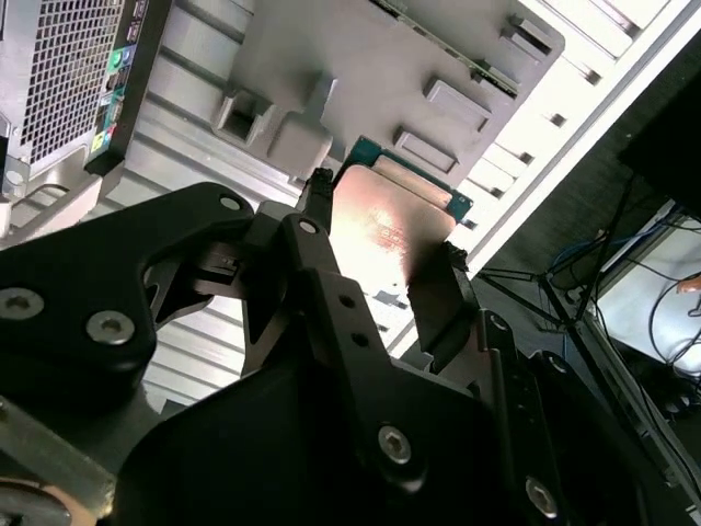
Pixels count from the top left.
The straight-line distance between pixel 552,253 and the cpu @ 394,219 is 144.9 centimeters.
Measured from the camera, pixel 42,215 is 28.6 centimeters away.
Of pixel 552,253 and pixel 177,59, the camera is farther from pixel 552,253.
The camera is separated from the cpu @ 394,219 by 14.4 centimeters.
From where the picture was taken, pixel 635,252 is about 127.1 centimeters away.
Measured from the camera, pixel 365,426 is 6.2 centimeters away.
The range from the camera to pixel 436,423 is 7.8 centimeters.
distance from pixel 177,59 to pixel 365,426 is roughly 36.9 centimeters
